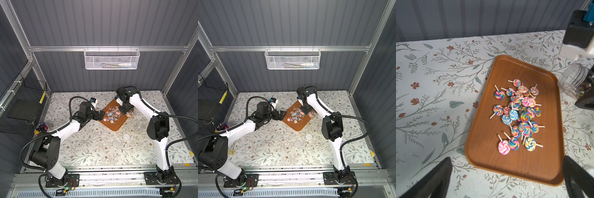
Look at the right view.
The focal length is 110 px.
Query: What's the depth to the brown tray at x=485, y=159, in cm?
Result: ~22.2 centimeters
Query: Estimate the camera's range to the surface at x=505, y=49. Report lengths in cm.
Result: ~39.4 centimeters
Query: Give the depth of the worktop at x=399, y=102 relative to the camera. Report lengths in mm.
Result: ~250 millimeters
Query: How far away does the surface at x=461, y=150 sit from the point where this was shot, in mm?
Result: ~227 millimeters
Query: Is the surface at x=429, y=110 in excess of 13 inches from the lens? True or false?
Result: false
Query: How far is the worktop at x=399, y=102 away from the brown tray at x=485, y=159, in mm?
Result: ~207 millimeters
